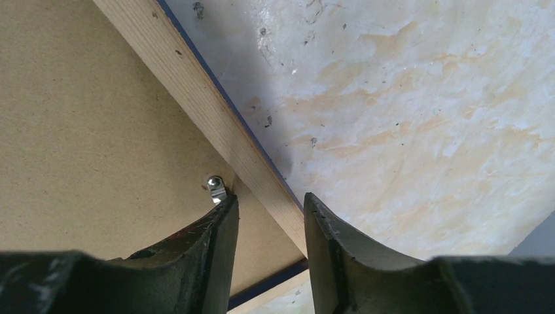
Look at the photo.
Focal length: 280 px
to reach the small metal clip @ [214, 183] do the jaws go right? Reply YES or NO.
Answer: NO
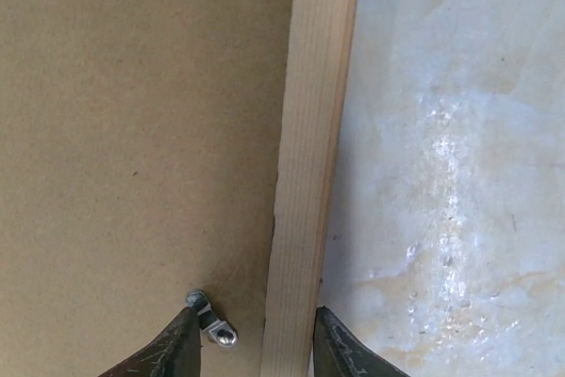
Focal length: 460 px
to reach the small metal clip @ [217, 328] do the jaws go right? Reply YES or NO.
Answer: NO
